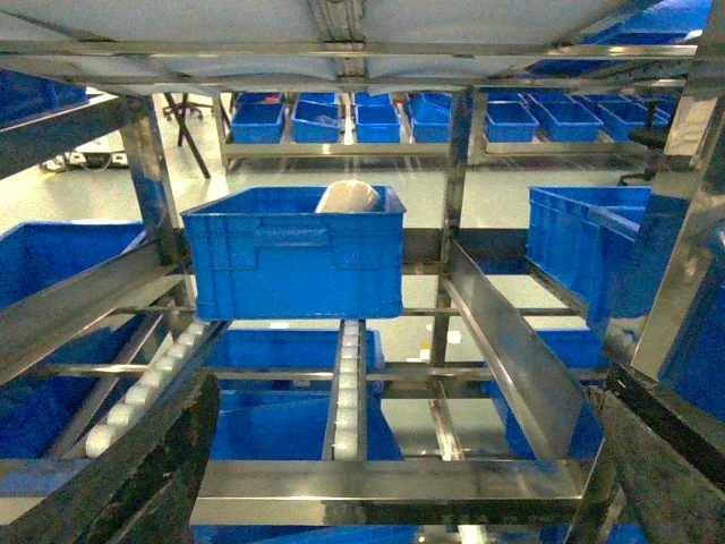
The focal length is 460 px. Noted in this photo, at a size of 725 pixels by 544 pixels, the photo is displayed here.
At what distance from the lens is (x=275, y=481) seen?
1.294ft

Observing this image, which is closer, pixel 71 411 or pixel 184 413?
pixel 184 413

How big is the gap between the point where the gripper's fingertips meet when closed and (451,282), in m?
0.934

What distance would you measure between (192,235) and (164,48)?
0.899 feet

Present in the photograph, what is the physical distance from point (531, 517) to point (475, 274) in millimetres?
479

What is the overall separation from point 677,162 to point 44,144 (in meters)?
0.788

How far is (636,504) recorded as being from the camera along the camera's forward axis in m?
0.092

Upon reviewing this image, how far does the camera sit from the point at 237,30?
38.3 centimetres

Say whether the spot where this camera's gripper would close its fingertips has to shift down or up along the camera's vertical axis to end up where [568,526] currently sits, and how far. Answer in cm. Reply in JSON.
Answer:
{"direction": "down", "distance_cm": 19.6}

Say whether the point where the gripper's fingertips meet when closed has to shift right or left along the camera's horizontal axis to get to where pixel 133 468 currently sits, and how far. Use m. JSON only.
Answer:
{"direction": "left", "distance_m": 0.045}

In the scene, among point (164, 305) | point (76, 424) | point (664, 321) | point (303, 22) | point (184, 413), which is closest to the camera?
point (184, 413)

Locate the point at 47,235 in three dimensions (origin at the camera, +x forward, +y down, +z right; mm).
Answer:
(1125, -119, -804)

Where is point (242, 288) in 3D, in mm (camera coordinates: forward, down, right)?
(669, 8, -190)

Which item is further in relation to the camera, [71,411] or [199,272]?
[71,411]

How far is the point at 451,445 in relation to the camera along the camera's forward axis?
103.1 cm

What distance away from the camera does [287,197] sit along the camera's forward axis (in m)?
1.030

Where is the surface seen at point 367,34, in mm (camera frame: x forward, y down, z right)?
(405, -220, -5)

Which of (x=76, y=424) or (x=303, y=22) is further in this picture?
(x=76, y=424)

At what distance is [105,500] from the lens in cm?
6.4

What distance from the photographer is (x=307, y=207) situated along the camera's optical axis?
102.0 cm

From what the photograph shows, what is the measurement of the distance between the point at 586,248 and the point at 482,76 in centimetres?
31.9

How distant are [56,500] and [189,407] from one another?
0.92 inches

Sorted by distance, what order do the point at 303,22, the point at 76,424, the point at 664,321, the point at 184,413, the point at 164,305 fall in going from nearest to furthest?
the point at 184,413 < the point at 664,321 < the point at 303,22 < the point at 76,424 < the point at 164,305

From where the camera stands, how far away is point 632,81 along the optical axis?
71.0 cm

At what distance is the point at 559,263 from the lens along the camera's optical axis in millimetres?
874

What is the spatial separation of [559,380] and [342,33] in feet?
1.271

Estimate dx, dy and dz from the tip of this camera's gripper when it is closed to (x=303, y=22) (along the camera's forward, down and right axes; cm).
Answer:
(26.4, -23.1, -6.5)
